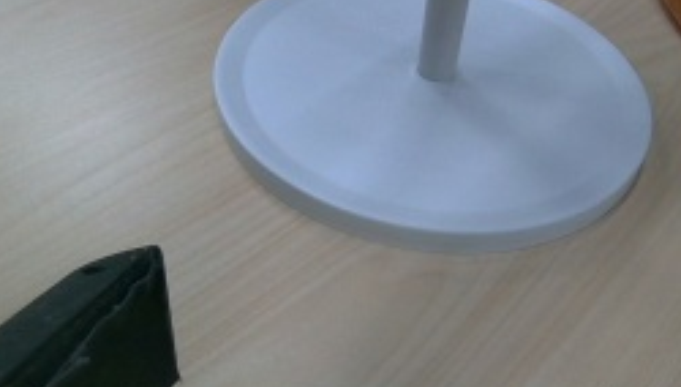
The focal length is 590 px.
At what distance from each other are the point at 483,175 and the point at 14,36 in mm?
236

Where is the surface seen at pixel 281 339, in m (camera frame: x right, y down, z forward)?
(-0.019, 0.048, 0.193)

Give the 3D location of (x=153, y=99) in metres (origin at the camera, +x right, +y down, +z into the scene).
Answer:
(-0.083, -0.042, 0.275)

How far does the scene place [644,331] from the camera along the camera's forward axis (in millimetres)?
199

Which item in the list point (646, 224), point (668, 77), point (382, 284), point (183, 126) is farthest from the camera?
point (668, 77)

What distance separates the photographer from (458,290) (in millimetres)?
208

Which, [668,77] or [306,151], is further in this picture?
[668,77]

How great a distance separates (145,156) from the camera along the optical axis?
0.818 ft

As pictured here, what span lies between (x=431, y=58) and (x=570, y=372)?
0.496 feet

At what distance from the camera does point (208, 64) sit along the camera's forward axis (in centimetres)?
29.5

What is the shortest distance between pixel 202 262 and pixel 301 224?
0.127ft

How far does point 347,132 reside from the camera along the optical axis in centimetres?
25.1

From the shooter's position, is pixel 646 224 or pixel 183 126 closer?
pixel 646 224

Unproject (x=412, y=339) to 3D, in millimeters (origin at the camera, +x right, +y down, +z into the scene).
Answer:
(24, 49, 194)

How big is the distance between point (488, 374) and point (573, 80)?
0.540ft

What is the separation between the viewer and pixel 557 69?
0.29m

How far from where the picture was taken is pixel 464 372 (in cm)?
18.6

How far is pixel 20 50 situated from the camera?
295 millimetres

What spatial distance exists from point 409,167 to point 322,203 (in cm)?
4.0

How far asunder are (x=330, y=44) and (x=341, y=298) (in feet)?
0.46

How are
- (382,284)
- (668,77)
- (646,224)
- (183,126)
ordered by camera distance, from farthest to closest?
(668,77) > (183,126) > (646,224) > (382,284)

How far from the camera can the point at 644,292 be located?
21.1cm

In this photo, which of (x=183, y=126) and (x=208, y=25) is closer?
(x=183, y=126)
